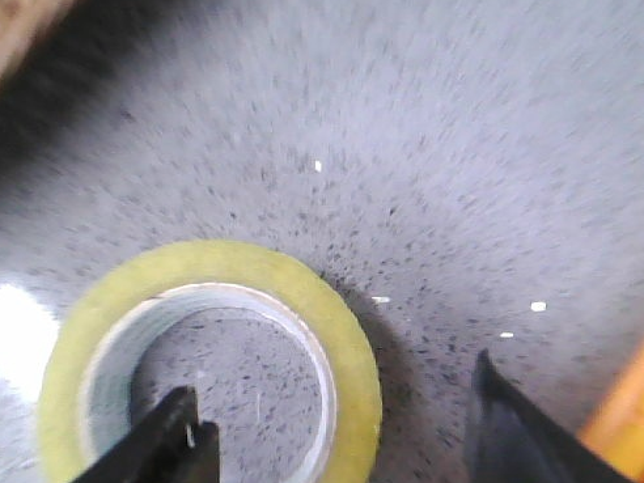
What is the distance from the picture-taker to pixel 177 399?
0.104 metres

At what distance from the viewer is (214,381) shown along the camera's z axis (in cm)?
25.4

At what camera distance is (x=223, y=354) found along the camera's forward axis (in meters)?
0.256

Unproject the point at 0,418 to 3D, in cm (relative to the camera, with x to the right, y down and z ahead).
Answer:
(-12.2, 6.7, 24.7)

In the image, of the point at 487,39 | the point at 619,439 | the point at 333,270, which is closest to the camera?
the point at 619,439

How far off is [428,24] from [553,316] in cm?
13.7

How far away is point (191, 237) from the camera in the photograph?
10.41 inches

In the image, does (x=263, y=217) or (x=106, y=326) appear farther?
(x=263, y=217)

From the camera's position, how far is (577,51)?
11.31 inches

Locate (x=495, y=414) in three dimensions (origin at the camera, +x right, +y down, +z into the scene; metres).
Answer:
(0.026, 0.026, 0.097)

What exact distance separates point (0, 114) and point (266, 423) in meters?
0.166

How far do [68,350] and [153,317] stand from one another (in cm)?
3.0

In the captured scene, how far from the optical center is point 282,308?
21.4cm

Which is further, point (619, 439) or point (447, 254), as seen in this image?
point (447, 254)

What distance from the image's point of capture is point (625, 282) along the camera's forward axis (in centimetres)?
26.8

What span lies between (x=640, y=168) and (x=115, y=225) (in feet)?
0.730

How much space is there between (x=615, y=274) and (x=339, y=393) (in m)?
0.136

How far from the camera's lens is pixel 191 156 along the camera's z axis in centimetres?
27.1

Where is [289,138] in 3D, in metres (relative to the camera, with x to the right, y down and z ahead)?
(-0.014, -0.044, 0.274)

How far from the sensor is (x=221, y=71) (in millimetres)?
278

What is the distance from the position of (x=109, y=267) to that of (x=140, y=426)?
0.176 meters

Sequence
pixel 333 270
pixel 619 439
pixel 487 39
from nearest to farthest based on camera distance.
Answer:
pixel 619 439 → pixel 333 270 → pixel 487 39
